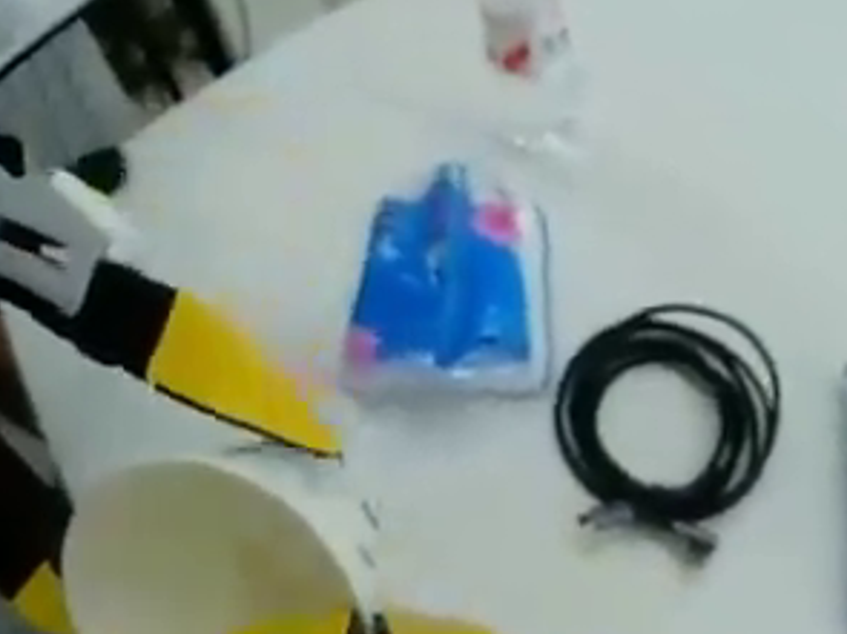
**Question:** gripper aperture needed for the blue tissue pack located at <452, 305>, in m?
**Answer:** 0.101

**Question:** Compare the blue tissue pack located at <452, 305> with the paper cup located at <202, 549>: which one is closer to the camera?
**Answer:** paper cup

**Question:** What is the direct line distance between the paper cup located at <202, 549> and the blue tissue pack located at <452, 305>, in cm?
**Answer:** 20.3

